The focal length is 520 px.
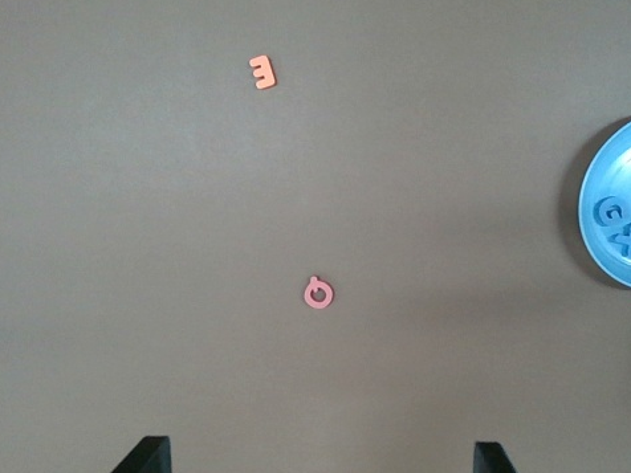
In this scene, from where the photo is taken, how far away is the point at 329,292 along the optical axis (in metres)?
0.602

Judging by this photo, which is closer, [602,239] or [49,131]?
[602,239]

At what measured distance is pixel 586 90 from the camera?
0.545 metres

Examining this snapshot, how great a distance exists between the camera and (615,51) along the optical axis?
536 mm

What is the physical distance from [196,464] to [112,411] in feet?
0.415

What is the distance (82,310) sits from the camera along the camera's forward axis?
2.090ft

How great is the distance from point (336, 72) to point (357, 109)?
45 mm

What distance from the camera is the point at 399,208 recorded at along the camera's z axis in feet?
1.912

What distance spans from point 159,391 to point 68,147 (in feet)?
1.007

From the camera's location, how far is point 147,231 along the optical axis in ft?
2.017

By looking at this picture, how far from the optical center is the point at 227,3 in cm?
56.9

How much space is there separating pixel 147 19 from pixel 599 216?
1.772ft

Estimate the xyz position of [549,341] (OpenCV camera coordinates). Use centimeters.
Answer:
(28.0, 12.5, 58.7)

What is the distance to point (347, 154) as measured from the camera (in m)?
0.580

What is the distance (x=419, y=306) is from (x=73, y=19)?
0.496 meters

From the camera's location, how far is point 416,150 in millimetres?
572

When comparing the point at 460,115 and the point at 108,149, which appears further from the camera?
the point at 108,149

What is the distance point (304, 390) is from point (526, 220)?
1.093 feet

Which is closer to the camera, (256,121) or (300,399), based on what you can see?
(256,121)

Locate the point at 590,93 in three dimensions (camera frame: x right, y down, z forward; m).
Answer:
(0.299, -0.156, 0.545)

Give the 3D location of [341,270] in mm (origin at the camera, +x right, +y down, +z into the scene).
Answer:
(31, 41, 599)
